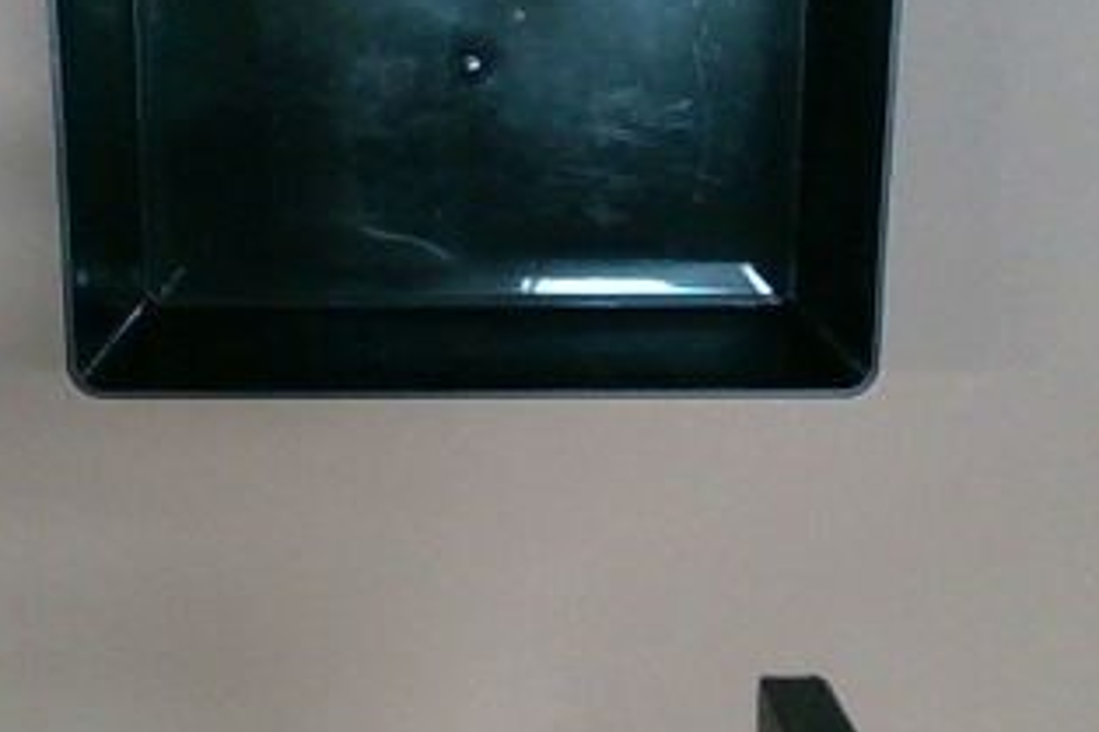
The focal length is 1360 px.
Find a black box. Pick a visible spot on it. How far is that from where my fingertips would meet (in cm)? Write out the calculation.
Where the fingertips would meet: pixel (360, 702), depth ≈ 16.4 cm
Black box: pixel (477, 358), depth ≈ 58.3 cm
Ahead = object depth - fingertip depth = 58.3 - 16.4 = 41.9 cm
Right of the fingertips ≈ 2.3 cm
Down from the fingertips ≈ 0.5 cm
Distance = √(ahead² + right² + down²) = √(41.9² + 2.3² + 0.5²) = 42.0 cm
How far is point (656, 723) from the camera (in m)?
0.680
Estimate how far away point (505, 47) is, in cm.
61.7
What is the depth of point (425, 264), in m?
0.637
